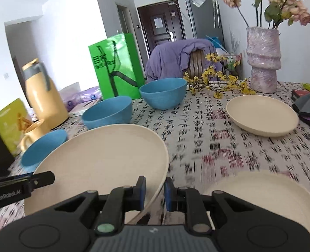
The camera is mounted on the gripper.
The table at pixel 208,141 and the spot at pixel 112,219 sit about 292mm from each other.
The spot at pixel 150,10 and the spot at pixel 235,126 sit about 4868mm from each other.
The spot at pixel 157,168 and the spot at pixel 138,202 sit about 80mm from each other.
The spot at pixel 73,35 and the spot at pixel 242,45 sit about 2792mm from each other.
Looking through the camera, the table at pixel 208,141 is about 320mm away.
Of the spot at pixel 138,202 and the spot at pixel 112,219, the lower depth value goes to the spot at pixel 112,219.
